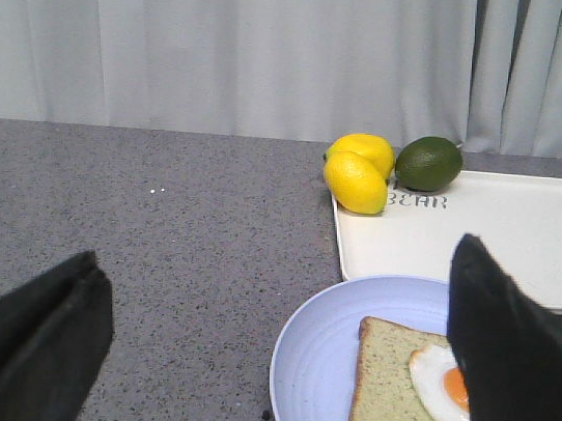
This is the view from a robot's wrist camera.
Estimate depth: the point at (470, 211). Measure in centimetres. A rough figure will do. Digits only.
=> 60
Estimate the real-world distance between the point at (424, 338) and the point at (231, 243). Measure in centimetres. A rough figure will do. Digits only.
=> 21
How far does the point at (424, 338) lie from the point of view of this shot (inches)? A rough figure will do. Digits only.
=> 15
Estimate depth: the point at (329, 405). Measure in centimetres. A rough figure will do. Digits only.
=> 35
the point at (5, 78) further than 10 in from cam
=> yes
